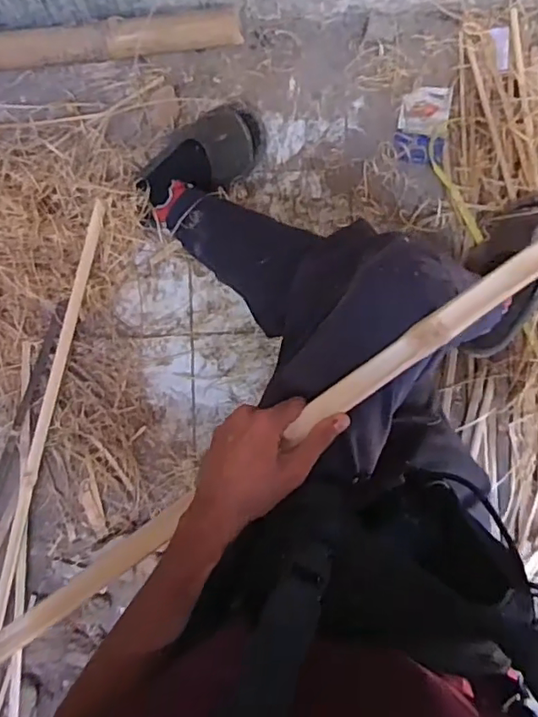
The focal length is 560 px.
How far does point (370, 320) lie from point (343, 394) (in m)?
0.091

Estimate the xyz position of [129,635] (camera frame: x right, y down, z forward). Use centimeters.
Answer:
(-12.1, 23.9, 48.8)

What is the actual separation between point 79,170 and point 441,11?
76.7cm

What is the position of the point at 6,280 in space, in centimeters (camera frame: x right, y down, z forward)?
(-46.0, -13.7, 98.7)

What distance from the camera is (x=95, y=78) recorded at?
3.639 ft

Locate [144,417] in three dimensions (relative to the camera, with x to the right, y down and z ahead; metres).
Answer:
(-0.231, 0.109, 1.043)

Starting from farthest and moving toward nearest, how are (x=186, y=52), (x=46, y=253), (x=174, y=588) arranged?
1. (x=186, y=52)
2. (x=46, y=253)
3. (x=174, y=588)

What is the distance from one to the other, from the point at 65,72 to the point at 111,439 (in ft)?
2.372

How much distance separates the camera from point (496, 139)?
1.056 m

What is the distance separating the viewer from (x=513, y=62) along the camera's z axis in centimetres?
106.6

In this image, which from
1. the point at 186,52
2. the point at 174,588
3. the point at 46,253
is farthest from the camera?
the point at 186,52

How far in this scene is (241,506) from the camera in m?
0.488

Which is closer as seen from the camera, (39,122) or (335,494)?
(335,494)

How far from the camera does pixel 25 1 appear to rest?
3.458 ft

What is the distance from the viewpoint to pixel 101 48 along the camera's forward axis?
1080mm

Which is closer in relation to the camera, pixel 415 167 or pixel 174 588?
pixel 174 588

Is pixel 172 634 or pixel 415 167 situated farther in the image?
pixel 415 167

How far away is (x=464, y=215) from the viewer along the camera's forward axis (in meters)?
1.051

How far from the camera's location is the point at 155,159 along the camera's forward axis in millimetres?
1065

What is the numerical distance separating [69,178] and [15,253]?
0.164 m

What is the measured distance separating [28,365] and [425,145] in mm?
850

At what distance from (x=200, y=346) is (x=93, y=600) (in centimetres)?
49.1

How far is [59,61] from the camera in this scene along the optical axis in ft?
3.600
